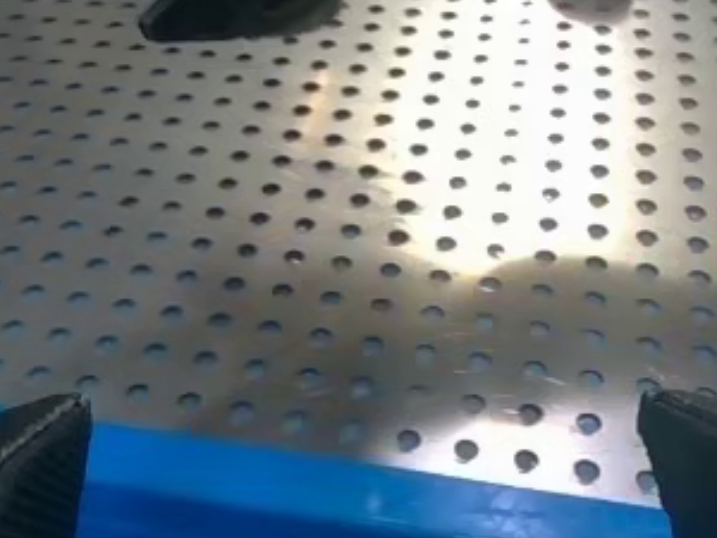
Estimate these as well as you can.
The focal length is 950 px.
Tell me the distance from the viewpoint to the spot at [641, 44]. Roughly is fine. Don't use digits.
Thirty-eight centimetres.
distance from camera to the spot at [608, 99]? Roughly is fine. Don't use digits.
Thirty-five centimetres.
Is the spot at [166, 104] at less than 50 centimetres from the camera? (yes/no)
Yes.
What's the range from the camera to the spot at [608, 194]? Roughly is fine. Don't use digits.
Thirty-one centimetres.
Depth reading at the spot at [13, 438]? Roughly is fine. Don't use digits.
Eight centimetres.
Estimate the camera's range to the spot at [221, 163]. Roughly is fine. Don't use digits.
Thirty-two centimetres.
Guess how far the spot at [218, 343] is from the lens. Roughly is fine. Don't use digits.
Twenty-six centimetres.
